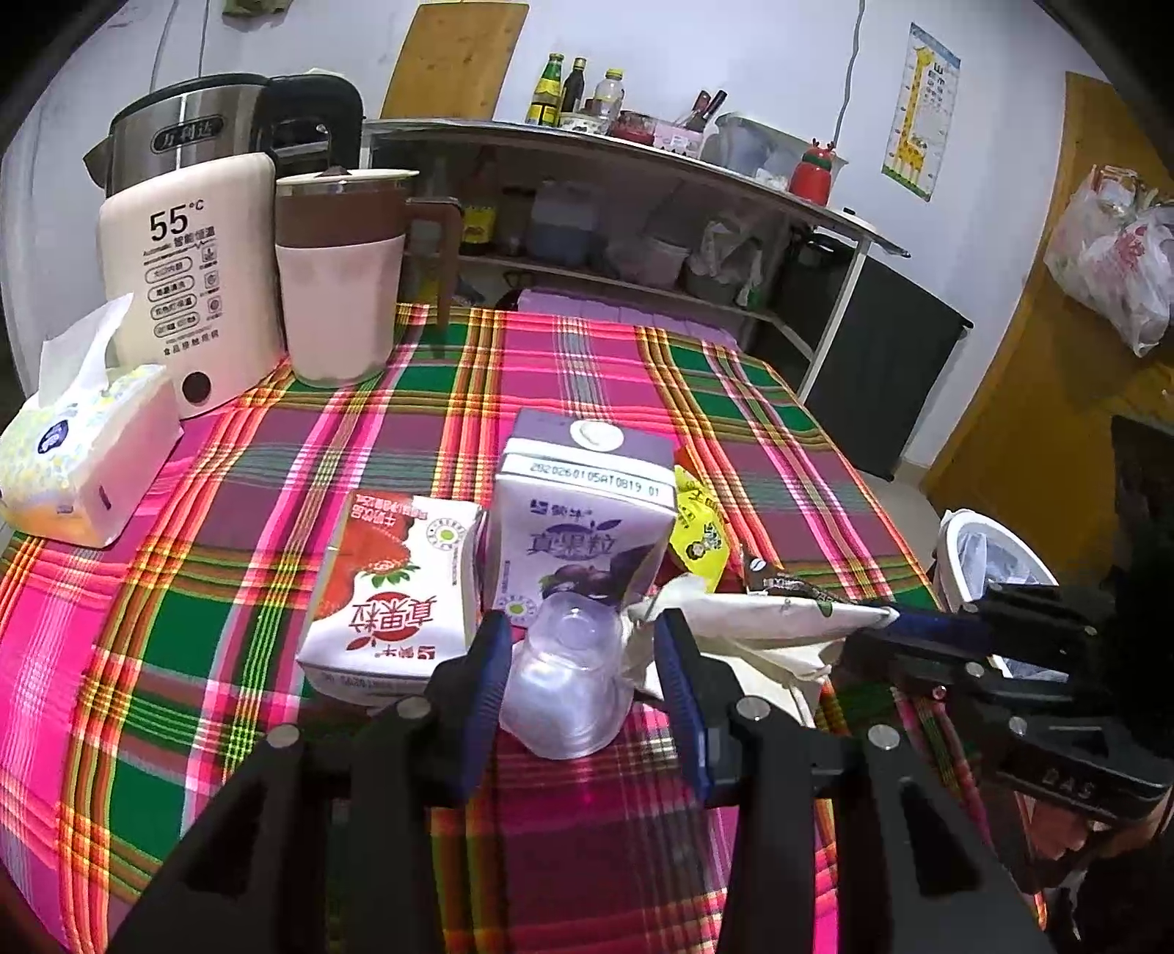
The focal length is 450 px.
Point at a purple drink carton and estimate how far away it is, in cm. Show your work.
Pixel: (585, 494)
Edges: (490, 510), (667, 542)
Apparent span = sqrt((667 - 490)**2 + (542 - 510)**2) = 180 px
Real span ~ 5.0 cm
Distance from the camera = focal length * real span / apparent span = 450 * 5.0 / 180 = 12.5 cm
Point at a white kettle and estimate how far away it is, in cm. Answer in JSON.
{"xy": [221, 286], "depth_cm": 17.8}
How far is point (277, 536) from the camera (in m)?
0.16
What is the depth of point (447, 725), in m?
0.07
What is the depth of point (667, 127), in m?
0.81
